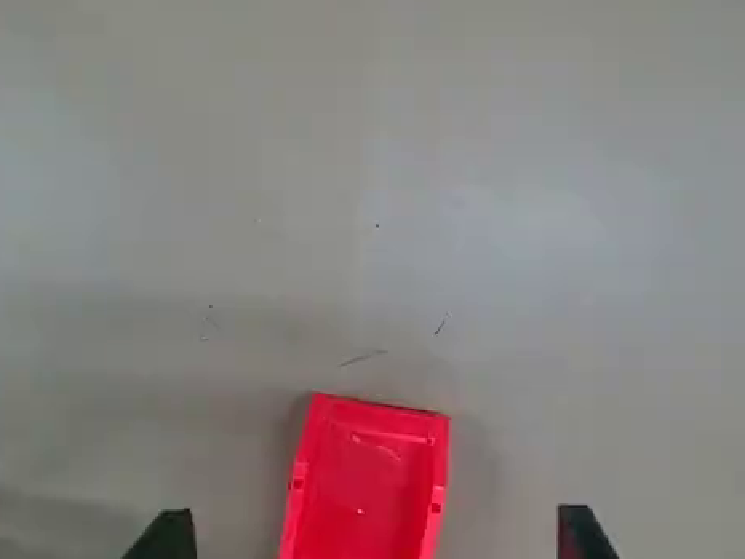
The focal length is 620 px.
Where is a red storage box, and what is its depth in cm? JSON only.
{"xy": [366, 500], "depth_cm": 52.0}
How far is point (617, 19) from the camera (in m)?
0.501
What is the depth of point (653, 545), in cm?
52.9
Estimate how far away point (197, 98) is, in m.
0.502
